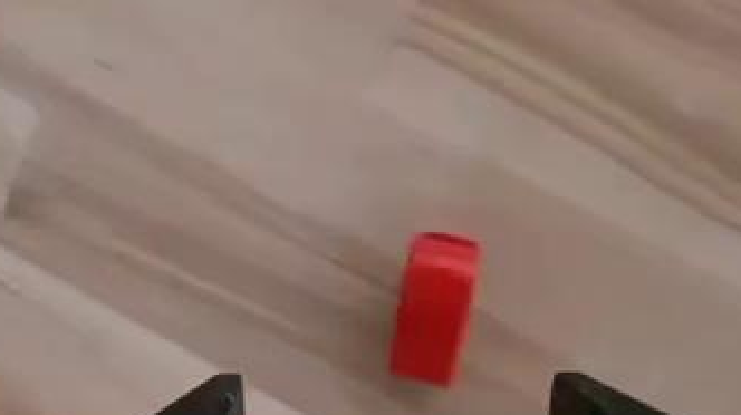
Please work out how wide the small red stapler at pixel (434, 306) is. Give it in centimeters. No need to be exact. Approx. 2 centimeters.
